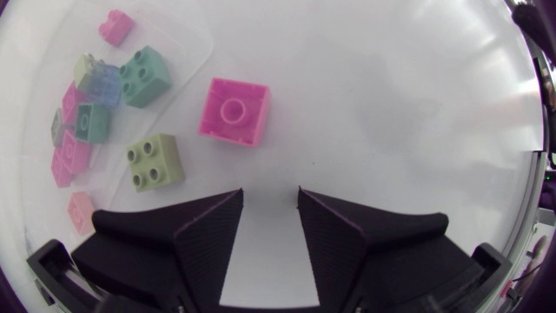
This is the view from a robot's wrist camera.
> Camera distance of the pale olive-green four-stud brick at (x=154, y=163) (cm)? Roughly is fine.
approx. 10 cm
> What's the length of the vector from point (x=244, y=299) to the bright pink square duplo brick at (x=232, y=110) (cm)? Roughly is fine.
approx. 14 cm
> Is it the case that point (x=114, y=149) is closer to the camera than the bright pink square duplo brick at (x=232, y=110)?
no
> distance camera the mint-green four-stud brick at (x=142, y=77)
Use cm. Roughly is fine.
approx. 10 cm
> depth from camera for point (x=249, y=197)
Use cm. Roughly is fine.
approx. 12 cm
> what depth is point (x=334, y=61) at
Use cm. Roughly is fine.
approx. 11 cm
